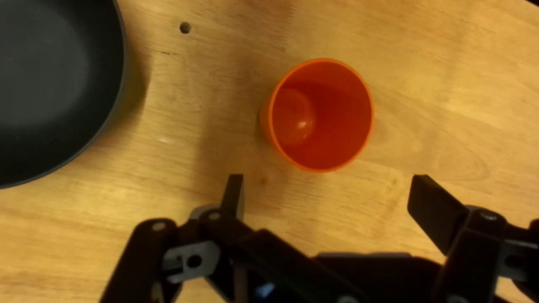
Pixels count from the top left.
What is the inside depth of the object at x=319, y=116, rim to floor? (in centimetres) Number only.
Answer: 9
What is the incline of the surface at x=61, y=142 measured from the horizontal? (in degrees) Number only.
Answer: 63
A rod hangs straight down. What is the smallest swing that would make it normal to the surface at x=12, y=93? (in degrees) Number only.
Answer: 0
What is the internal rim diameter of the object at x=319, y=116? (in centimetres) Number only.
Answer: 7
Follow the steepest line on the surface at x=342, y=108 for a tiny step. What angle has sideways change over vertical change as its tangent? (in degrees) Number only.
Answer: 5
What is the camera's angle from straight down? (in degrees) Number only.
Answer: 14
